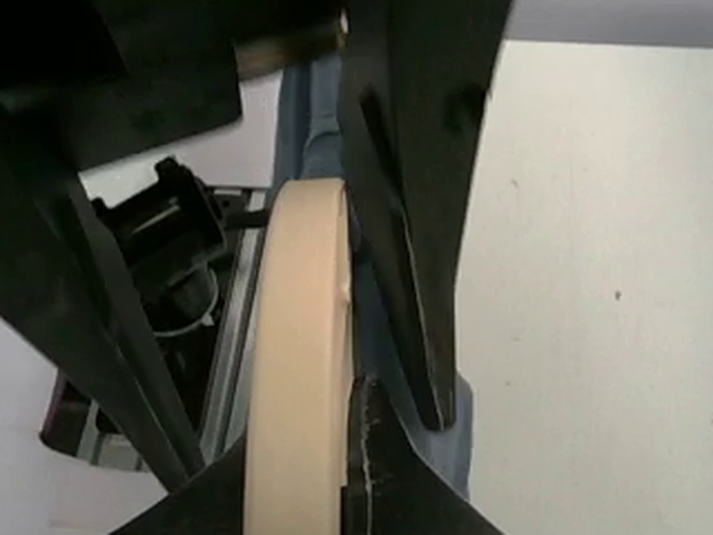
Prompt: Does point (649, 310) sit beyond the 100 centimeters mark from the camera?
A: No
B: Yes
Response: A

Prompt: Next: point (177, 413) or point (620, 81), which is closer to the camera?
A: point (620, 81)
B: point (177, 413)
Response: B

Prompt: Which object lies further away from the lens, point (255, 192) or point (27, 119)?
A: point (27, 119)
B: point (255, 192)
Response: B

Prompt: Please tell me the depth of point (119, 117) as seen from the camera.
A: 17.0 centimeters
B: 8.1 centimeters
Response: A

Prompt: How long would a straight line from point (27, 119) to point (649, 310) be?
A: 51.7 centimeters
B: 106.5 centimeters
Response: A

